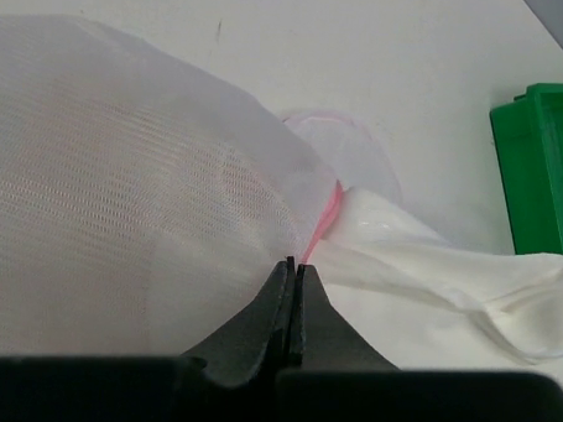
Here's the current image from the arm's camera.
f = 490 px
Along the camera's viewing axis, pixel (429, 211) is 46 centimetres out.
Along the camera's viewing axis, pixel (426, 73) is 47 centimetres out.
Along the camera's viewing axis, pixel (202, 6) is 32 centimetres out.
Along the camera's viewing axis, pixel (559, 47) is 71 centimetres out.
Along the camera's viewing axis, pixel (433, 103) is 48 centimetres out.
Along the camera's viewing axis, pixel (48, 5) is 26 centimetres out.
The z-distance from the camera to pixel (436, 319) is 17 centimetres.
